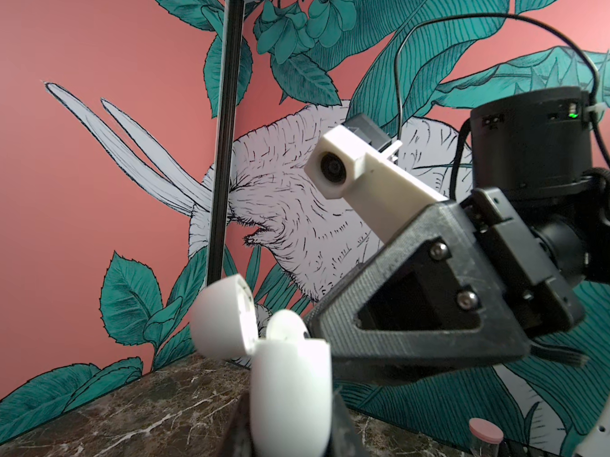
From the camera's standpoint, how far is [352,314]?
115mm

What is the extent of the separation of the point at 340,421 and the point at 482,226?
10.8cm

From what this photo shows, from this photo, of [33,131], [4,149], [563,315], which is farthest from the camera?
[33,131]

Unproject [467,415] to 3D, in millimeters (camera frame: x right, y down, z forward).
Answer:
(332, 360, 644)

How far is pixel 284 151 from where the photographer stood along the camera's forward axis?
82.5cm

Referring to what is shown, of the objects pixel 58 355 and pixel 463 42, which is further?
pixel 463 42

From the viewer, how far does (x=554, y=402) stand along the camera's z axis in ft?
1.937

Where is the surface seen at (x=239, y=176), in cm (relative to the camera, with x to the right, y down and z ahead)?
(-19.3, -14.0, 88.7)

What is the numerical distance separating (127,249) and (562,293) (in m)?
0.726

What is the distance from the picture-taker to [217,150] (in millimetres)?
885

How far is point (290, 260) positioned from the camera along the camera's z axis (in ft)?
2.666

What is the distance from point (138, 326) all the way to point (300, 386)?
761 mm

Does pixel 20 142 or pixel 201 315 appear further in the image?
pixel 20 142

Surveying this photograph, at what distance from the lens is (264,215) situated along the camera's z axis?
2.785 ft

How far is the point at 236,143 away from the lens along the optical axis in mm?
892

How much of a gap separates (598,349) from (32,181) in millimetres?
1018

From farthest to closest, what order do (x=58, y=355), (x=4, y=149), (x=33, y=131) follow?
(x=58, y=355) → (x=33, y=131) → (x=4, y=149)

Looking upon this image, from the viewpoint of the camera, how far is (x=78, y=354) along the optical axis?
0.578 meters

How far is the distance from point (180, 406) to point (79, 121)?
545 millimetres

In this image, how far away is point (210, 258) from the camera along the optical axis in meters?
0.892

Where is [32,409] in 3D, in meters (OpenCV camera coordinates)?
(-0.482, 0.301, 0.512)

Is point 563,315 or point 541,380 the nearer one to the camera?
point 563,315

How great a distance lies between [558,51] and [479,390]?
622 mm
